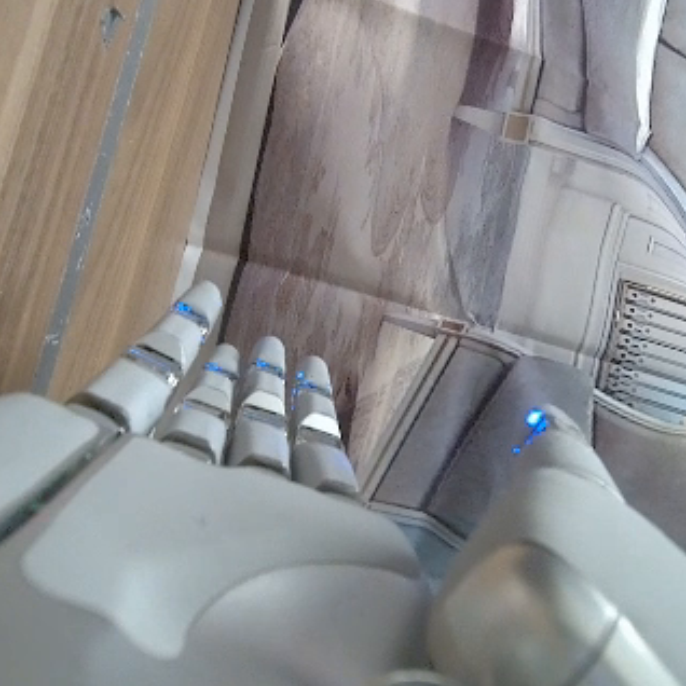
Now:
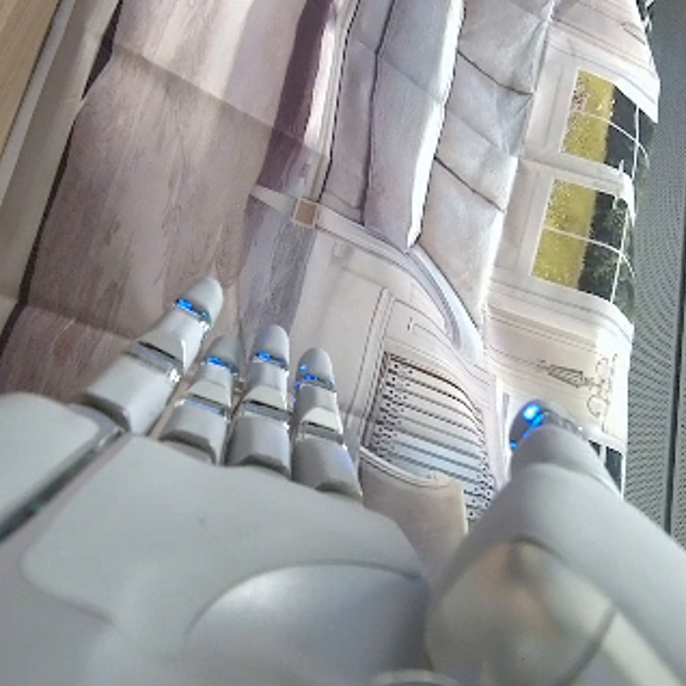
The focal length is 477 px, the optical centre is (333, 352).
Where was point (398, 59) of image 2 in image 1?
out of view
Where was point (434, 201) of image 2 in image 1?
[662, 94]
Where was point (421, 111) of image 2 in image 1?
out of view
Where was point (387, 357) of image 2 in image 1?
[622, 284]
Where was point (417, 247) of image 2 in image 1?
[648, 151]
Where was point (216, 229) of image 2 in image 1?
[420, 161]
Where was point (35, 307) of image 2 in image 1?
[255, 263]
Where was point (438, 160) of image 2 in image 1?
[664, 42]
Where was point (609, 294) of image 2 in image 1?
out of view
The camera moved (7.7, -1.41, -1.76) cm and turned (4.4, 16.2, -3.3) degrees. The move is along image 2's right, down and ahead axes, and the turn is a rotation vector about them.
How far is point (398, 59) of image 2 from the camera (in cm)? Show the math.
Same point in image 1: out of view, so can't triangulate
Depth ≈ 66.4 cm
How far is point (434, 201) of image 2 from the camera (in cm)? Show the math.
Same point in image 1: (662, 94)
Lens distortion: small, but non-square pixels can throw off triangulation
Depth ≈ 65.6 cm
